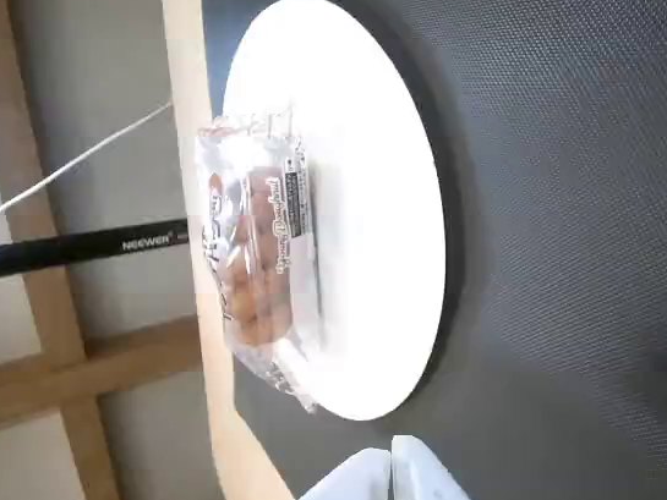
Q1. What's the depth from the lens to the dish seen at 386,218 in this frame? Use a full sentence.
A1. From the look of it, the dish seen at 386,218 is 155 mm from the camera.

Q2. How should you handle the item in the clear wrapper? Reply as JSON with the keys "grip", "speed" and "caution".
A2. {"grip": "gentle", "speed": "slow", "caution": "avoid crushing the contents or tearing the wrapper"}

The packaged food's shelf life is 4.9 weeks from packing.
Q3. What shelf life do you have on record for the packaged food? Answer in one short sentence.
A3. Its shelf life is 4.9 weeks from packing.

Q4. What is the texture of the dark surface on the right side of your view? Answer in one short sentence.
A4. It has a fine, woven-looking texture.

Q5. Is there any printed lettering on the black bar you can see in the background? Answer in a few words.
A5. Yes, there is.

